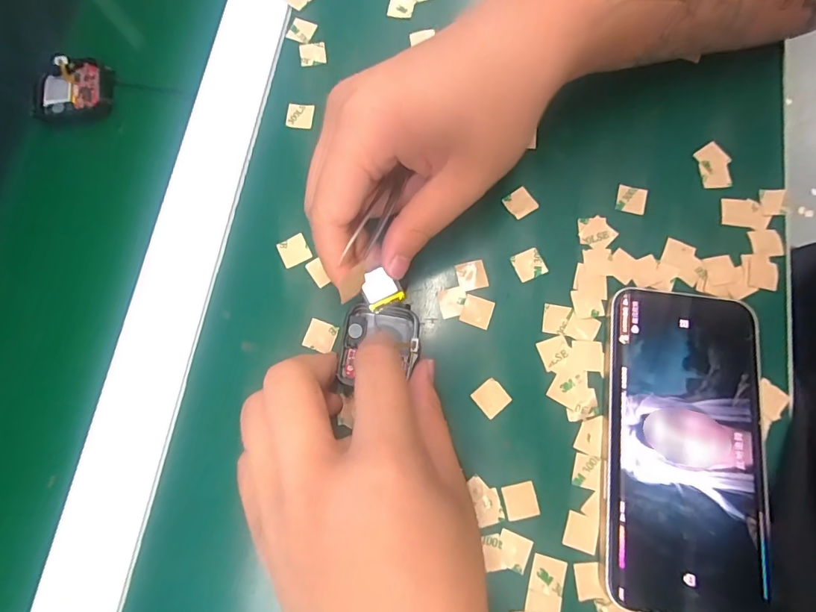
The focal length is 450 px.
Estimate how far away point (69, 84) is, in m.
0.26
